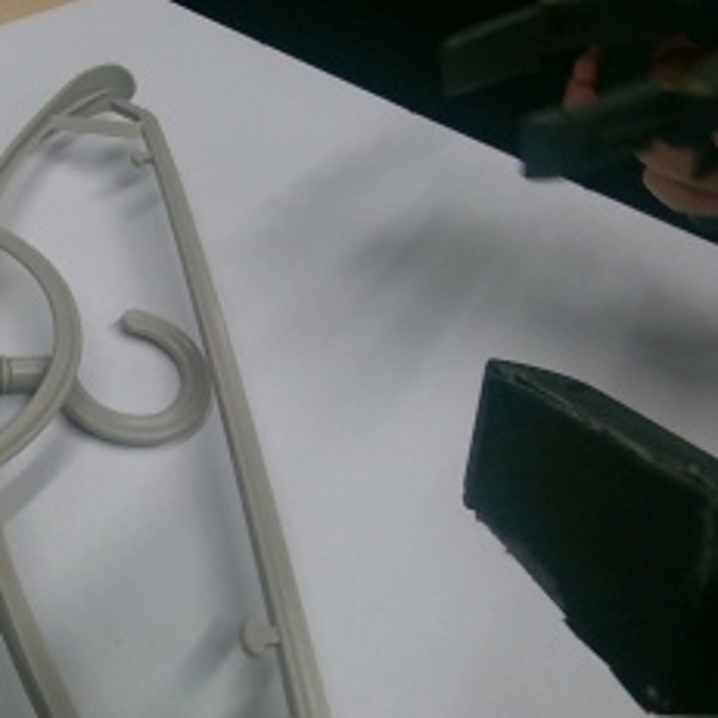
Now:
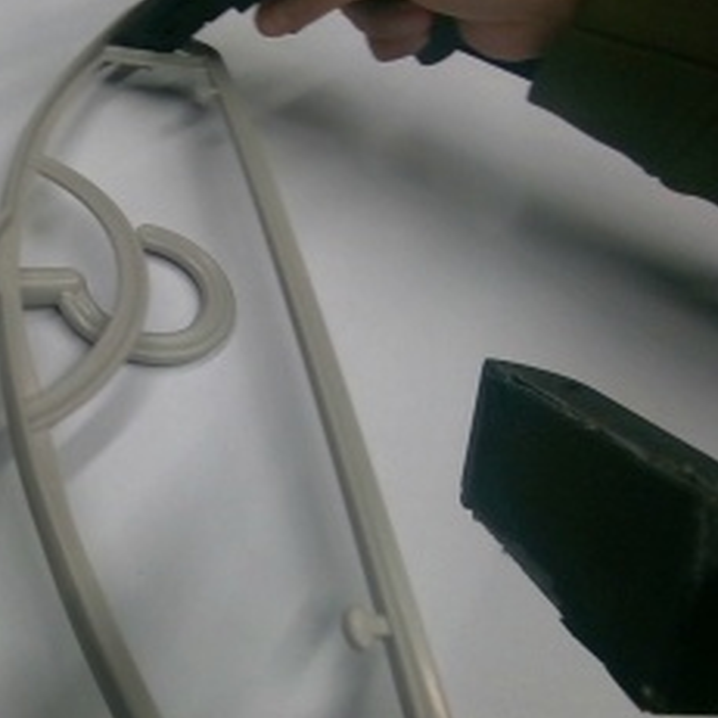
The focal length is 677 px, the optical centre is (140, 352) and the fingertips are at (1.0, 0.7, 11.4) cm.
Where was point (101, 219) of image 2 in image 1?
[38, 278]
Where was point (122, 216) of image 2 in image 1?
[57, 274]
